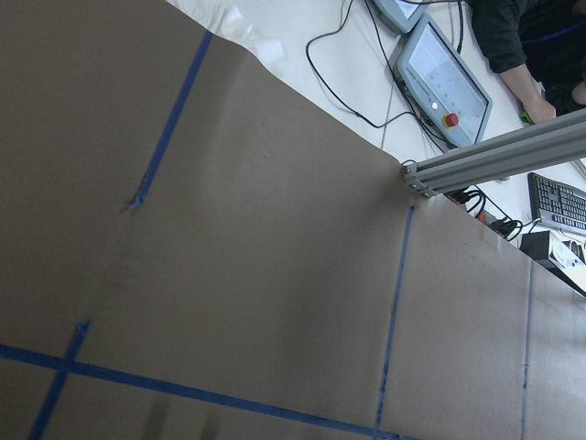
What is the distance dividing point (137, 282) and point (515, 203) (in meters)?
1.025

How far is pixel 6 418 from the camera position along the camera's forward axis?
0.336m

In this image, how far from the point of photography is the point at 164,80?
467 millimetres

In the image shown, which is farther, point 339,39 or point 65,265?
point 339,39

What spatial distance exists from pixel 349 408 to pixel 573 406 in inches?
26.86

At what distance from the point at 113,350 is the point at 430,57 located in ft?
2.850

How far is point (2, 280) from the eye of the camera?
35.0 cm

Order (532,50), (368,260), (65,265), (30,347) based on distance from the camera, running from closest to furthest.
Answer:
1. (30,347)
2. (65,265)
3. (368,260)
4. (532,50)

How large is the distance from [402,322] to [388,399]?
0.110m

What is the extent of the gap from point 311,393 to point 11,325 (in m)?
0.328

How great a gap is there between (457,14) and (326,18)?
1.622 feet

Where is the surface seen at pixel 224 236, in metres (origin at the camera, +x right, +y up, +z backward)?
(-0.077, -0.015, -0.480)

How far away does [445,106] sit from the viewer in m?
0.942

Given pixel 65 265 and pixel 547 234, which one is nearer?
pixel 65 265

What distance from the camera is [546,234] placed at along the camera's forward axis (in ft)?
3.545

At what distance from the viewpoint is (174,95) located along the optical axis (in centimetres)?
47.1

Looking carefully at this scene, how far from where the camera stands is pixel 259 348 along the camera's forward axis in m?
0.483

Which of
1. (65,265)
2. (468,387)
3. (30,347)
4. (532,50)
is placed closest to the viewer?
(30,347)

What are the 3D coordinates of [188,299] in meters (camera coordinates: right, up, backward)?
(-0.109, -0.080, -0.443)

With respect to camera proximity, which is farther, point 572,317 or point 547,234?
point 547,234

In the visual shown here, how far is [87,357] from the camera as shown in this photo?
37.8 centimetres

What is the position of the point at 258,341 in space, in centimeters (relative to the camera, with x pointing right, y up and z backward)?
(-4.0, -13.5, -48.4)

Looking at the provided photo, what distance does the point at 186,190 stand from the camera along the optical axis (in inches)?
18.17
